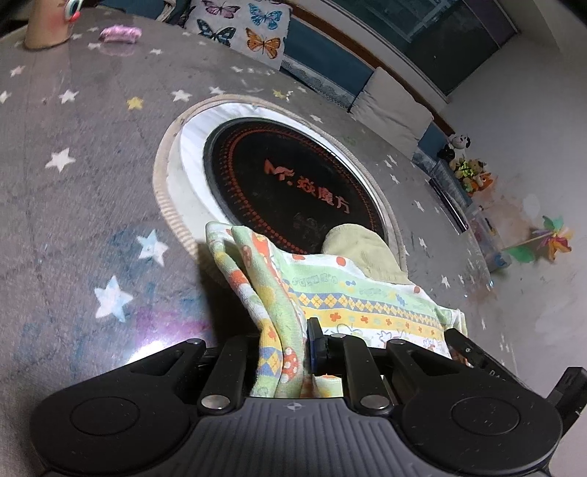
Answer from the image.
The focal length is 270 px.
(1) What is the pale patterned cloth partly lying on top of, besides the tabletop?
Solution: The round black disc
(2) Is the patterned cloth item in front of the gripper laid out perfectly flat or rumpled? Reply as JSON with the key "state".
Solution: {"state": "rumpled"}
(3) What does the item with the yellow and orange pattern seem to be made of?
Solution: It seems to be made of soft fabric.
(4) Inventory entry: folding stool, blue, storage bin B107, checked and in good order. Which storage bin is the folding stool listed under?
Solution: Bin B107
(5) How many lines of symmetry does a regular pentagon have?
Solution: Five
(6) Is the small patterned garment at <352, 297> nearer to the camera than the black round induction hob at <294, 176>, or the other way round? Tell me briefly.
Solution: The small patterned garment is nearer the lens.
